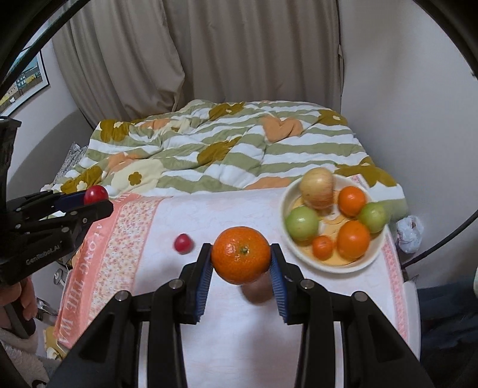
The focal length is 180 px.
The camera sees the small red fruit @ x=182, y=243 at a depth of 29.3 centimetres.
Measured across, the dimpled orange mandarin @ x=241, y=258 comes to 3.4 centimetres.
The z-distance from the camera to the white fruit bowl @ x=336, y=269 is 22.0 centimetres.
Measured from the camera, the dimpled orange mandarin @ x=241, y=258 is 9.6 centimetres away.
